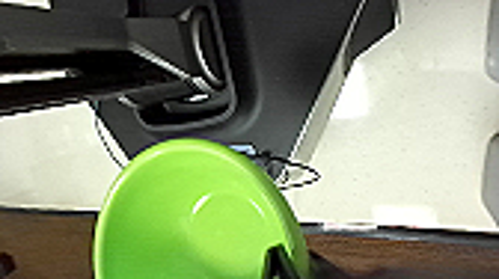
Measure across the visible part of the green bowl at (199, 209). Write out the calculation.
Actual size ≈ 11.0 cm
Endpoints: (102, 209), (289, 209)
Size in the image = 289 - 102 = 187 px
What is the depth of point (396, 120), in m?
0.650
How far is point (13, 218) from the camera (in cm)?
152.1
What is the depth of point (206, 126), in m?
0.434
